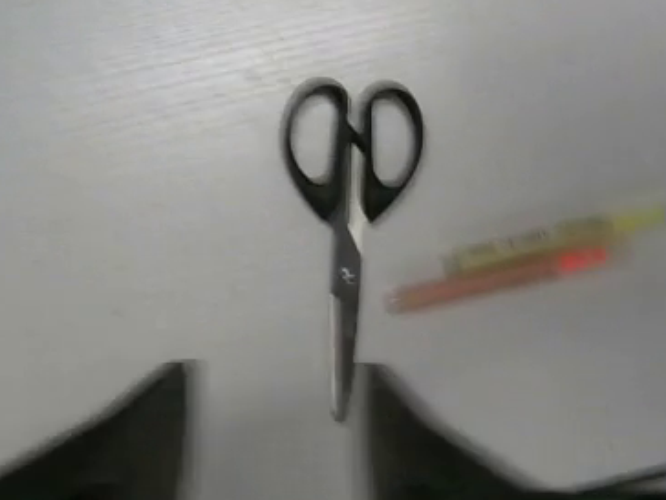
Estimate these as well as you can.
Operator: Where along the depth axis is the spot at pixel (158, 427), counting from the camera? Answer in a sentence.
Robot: The z-distance from the camera to the spot at pixel (158, 427) is 107 millimetres.
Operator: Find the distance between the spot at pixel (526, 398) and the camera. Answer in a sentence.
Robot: The spot at pixel (526, 398) lies at roughly 351 millimetres from the camera.
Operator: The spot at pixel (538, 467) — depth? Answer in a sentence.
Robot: The spot at pixel (538, 467) lies at roughly 354 millimetres from the camera.
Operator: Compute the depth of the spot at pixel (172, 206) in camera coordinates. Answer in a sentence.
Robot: The distance from the camera to the spot at pixel (172, 206) is 325 millimetres.
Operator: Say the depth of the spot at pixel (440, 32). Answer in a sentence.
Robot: From the lens, the spot at pixel (440, 32) is about 335 millimetres away.
